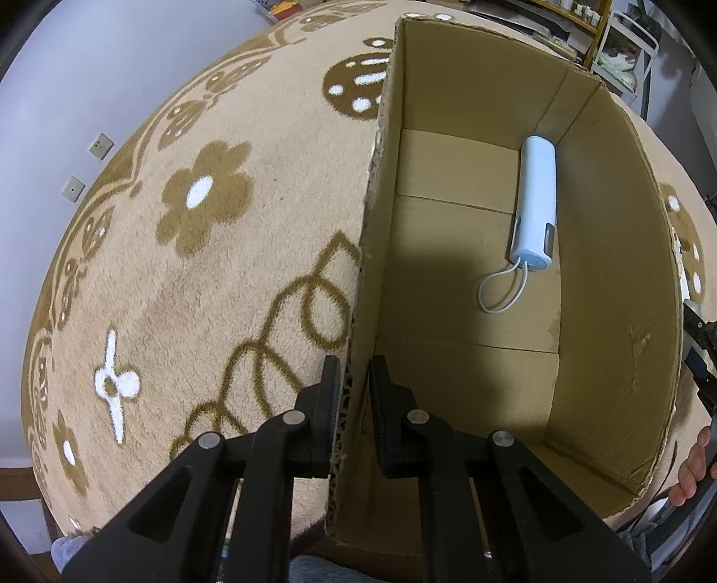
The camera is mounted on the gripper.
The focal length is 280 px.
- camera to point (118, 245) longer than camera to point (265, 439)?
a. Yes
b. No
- a. Yes
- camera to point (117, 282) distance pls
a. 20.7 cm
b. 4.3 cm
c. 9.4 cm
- a. 20.7 cm
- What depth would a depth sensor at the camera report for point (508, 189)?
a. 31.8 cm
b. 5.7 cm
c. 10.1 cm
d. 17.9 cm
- d. 17.9 cm
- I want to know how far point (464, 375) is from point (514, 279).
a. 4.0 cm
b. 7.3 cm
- b. 7.3 cm
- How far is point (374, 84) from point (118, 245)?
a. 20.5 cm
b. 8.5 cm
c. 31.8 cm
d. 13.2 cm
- c. 31.8 cm
